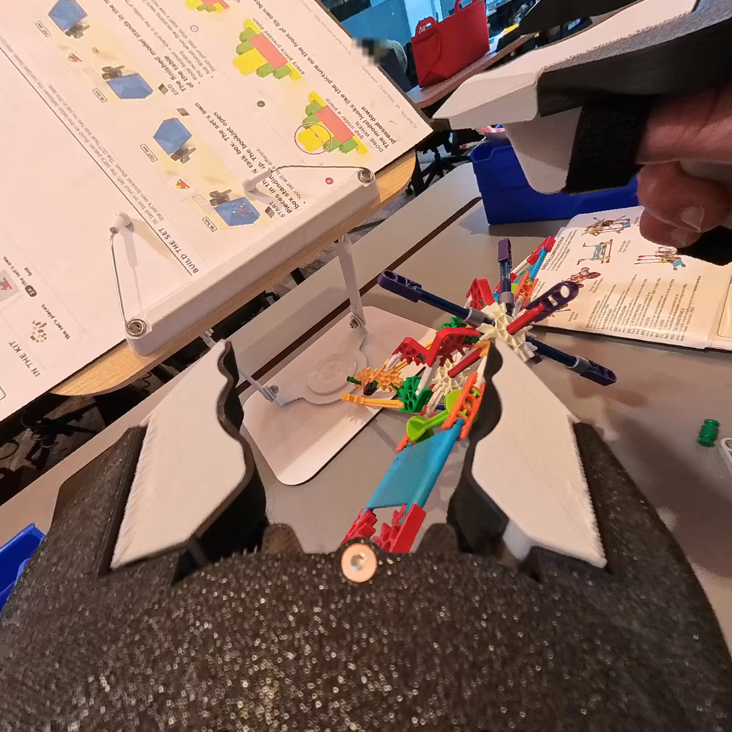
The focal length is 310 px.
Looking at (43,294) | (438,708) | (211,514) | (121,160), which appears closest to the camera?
(438,708)

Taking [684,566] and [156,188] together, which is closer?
[684,566]

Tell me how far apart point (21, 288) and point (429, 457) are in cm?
27.8

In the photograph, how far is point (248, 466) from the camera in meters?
0.07

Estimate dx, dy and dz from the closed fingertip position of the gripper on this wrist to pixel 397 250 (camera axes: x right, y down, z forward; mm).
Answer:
(54, -183, 375)

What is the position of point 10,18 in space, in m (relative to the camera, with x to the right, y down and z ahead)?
(-0.271, -0.265, 0.234)

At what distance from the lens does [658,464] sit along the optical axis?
18.9 centimetres

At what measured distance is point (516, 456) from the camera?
0.07m

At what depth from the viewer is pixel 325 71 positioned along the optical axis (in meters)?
0.26

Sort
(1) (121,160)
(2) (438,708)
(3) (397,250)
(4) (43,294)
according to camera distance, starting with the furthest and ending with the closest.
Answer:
(3) (397,250) > (1) (121,160) > (4) (43,294) > (2) (438,708)

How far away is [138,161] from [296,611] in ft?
1.00

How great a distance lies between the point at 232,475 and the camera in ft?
0.23

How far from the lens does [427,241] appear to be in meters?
0.51

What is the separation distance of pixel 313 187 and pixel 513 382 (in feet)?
0.74

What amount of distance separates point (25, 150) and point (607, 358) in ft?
1.51

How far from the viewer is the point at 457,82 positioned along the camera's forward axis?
1.78 metres

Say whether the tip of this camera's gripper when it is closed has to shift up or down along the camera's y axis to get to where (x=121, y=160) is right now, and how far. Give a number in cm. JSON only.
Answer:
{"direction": "up", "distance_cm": 13.6}

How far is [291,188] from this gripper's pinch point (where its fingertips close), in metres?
0.16

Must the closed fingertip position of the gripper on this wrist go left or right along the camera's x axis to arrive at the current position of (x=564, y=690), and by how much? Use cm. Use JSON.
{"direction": "right", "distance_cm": 2.5}

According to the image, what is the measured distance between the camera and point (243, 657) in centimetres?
4.1

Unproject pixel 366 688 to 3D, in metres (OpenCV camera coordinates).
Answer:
(0.000, 0.041, 0.039)

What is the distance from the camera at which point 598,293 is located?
11.26 inches

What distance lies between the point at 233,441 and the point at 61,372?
19.9cm

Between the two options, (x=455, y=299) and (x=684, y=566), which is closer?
(x=684, y=566)

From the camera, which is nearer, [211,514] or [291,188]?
[211,514]

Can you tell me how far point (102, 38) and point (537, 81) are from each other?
335 millimetres

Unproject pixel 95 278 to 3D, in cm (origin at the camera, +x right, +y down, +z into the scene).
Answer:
(-18.4, -5.9, 20.8)
